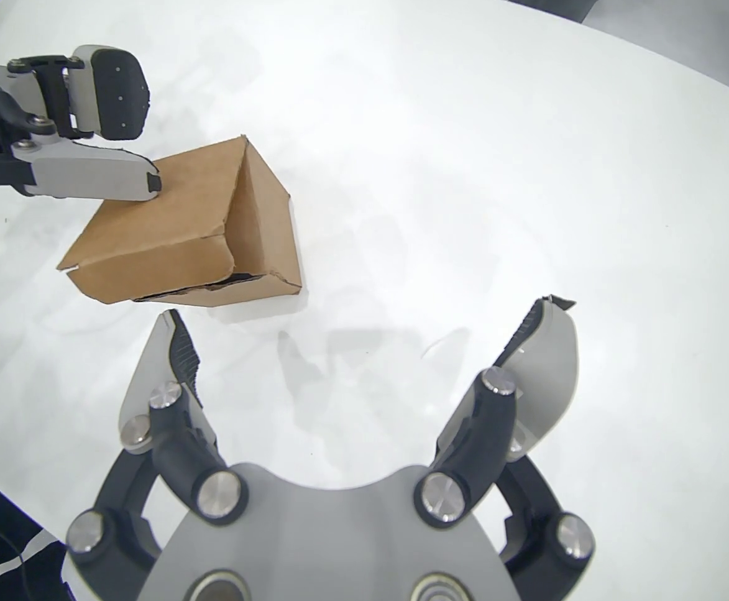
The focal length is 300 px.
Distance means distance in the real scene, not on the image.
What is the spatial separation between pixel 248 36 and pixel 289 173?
0.142 m

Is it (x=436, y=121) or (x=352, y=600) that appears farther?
(x=436, y=121)

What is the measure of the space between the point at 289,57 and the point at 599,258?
0.991 feet

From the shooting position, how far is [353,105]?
23.7 cm

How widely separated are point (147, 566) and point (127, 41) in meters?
0.416

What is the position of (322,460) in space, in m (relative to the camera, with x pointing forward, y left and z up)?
(0.228, 0.033, -0.121)

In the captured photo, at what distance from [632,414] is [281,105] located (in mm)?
366

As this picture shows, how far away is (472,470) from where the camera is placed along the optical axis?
66 mm

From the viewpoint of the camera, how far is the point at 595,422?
219 millimetres

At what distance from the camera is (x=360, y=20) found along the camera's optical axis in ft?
0.785

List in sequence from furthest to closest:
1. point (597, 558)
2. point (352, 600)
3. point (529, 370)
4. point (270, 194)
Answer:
1. point (597, 558)
2. point (270, 194)
3. point (529, 370)
4. point (352, 600)

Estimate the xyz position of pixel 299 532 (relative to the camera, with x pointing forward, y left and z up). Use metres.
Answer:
(0.054, 0.012, -0.043)

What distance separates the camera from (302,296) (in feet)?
0.764

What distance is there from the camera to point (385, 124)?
0.771 ft

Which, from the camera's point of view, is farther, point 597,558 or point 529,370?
point 597,558

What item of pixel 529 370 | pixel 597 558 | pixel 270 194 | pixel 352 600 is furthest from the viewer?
pixel 597 558

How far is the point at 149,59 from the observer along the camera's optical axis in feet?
0.813

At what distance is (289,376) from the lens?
231 millimetres

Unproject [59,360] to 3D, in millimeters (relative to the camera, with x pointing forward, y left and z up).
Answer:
(241, 279, -56)

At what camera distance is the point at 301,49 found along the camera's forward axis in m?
0.241

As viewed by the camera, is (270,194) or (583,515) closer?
(270,194)

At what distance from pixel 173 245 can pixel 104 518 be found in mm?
90

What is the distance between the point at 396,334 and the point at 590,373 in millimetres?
144
